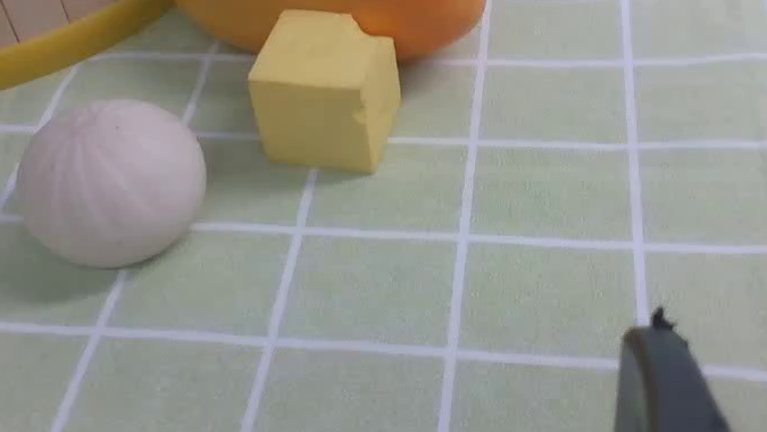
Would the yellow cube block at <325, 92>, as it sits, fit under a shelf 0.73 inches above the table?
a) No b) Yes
a) No
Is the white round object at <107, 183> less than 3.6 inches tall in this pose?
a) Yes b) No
a) Yes
